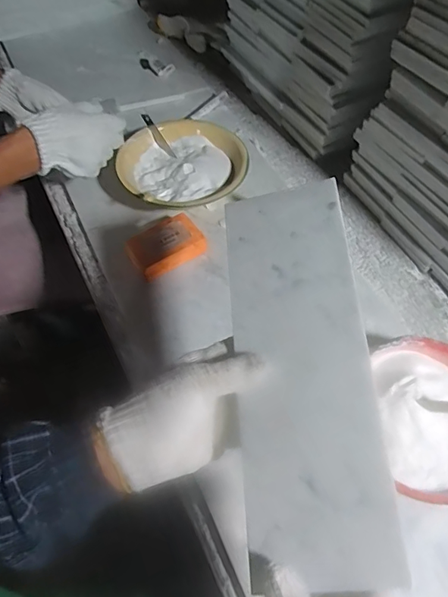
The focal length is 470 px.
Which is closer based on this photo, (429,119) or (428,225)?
(429,119)

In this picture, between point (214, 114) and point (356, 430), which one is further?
point (214, 114)

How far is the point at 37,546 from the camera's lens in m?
0.333

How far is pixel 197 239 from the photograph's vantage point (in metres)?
0.621

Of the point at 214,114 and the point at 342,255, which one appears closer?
the point at 342,255

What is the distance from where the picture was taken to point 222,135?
72.4cm

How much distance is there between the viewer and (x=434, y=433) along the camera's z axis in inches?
18.09

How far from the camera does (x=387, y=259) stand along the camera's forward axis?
64.7 centimetres

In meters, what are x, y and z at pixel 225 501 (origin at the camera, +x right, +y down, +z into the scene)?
(0.003, 0.196, 0.457)

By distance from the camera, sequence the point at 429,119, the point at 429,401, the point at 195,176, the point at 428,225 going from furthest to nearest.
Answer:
the point at 195,176 > the point at 428,225 > the point at 429,119 > the point at 429,401

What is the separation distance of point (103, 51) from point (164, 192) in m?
0.445

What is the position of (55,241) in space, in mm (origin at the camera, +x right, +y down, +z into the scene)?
(-274, -94, 784)

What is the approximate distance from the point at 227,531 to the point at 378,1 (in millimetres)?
604

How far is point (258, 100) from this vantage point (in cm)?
84.0

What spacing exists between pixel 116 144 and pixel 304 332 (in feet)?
1.426

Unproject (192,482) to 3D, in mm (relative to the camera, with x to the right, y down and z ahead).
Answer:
(-31, 185, 478)

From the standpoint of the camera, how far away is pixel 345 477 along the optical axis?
309 mm

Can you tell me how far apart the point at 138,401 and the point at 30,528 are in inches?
4.18

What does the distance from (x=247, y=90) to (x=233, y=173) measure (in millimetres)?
279

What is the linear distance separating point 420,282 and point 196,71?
58.0 cm

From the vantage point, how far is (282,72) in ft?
2.482

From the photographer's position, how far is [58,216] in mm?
704

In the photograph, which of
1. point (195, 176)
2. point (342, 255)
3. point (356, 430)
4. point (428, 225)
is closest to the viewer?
point (356, 430)
